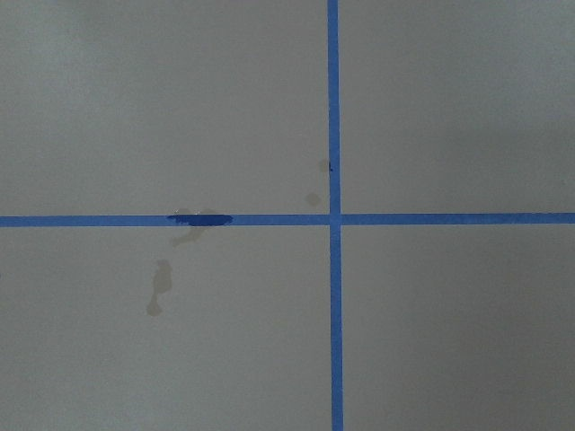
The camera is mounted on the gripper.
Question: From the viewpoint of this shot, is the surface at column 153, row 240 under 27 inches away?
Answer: Yes

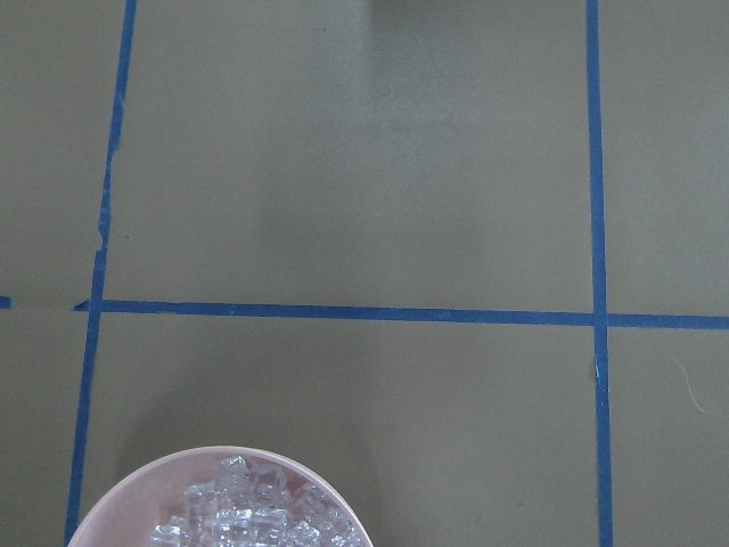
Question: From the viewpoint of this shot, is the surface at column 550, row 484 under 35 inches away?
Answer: Yes

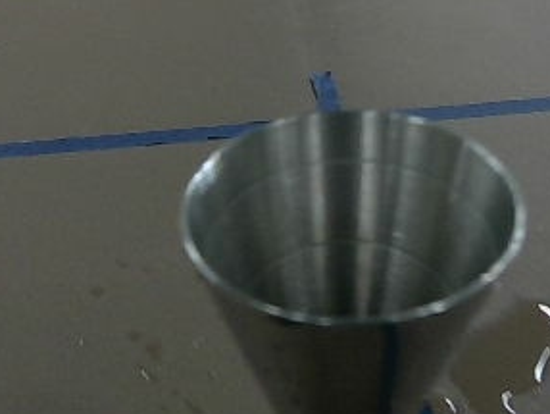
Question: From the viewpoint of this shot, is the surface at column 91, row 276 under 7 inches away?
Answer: No

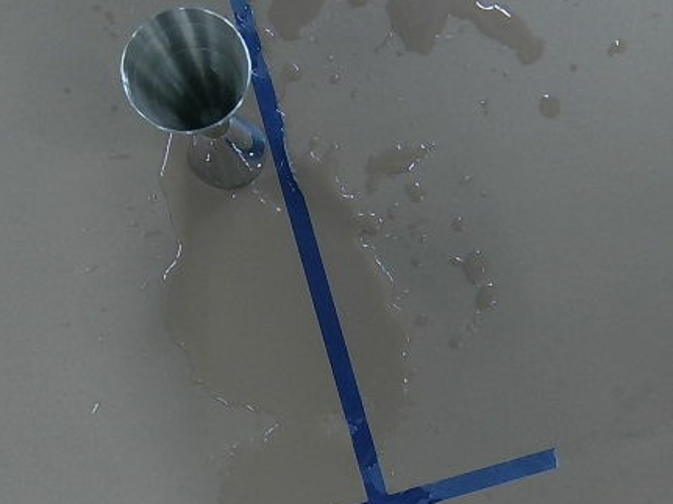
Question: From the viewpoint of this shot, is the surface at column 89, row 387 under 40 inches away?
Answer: Yes

